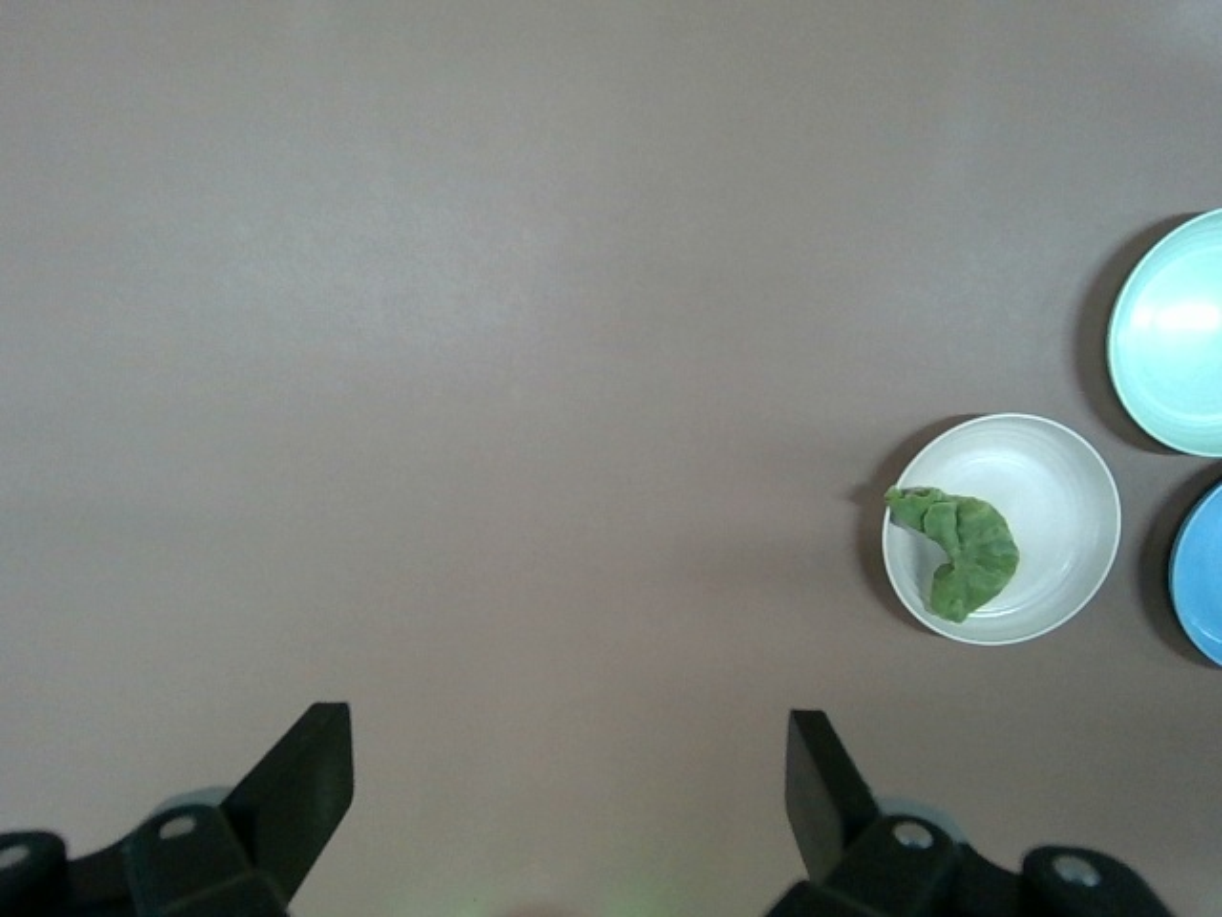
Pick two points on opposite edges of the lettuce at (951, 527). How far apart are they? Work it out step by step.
Real size ~ 10.9 cm
Edges: (934, 488), (984, 602)
Size in pixels = sqrt((984 - 934)**2 + (602 - 488)**2) = 124 px
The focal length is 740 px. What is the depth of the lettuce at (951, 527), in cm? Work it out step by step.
Distance = focal length * real size / size in pixels = 740 * 10.9 / 124 = 65.0 cm
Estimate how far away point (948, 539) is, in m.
0.604
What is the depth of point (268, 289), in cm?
61.2
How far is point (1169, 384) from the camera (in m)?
0.601
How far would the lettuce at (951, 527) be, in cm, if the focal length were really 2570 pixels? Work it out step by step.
Distance = focal length * real size / size in pixels = 2570 * 10.9 / 124 = 225.9 cm
